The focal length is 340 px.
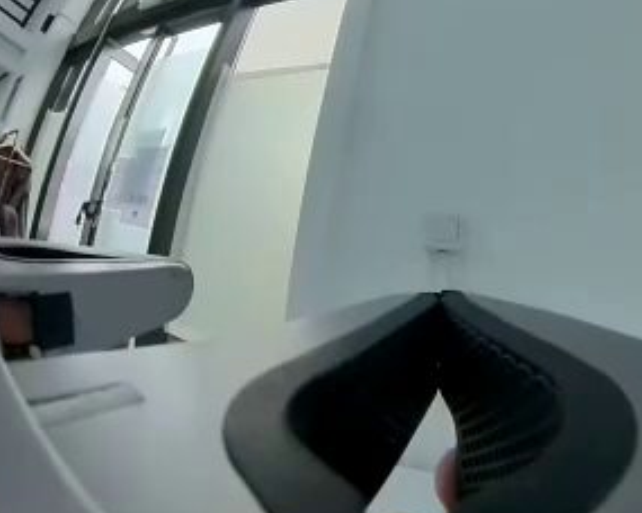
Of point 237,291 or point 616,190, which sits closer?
point 616,190

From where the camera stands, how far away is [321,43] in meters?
1.291

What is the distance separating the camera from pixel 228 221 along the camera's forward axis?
56.63 inches

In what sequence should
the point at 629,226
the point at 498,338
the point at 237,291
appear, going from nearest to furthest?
the point at 498,338
the point at 629,226
the point at 237,291

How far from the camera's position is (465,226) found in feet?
2.247

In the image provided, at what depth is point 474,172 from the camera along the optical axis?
67.3 cm

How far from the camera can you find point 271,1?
58.73 inches

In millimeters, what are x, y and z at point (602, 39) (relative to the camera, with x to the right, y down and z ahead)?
(647, -481, 494)

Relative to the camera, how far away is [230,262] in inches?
55.80

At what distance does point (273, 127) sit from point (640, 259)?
131.7 centimetres

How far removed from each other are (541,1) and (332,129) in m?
0.672

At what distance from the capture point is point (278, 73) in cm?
139.1

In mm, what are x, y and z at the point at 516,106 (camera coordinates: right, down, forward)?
(429, -319, 618)

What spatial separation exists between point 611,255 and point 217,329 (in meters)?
1.361

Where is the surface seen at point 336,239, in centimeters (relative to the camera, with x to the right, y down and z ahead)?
(3.6, -3.9, 84.3)

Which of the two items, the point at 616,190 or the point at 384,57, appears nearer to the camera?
the point at 616,190

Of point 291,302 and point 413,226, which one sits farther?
point 291,302

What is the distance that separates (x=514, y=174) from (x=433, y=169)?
0.609 ft

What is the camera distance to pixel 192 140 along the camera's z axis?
5.161 feet

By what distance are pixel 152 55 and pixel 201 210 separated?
1.198 m

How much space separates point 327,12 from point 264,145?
2.208 ft

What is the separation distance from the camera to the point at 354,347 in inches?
3.51

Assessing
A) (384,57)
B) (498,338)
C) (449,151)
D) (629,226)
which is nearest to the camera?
(498,338)
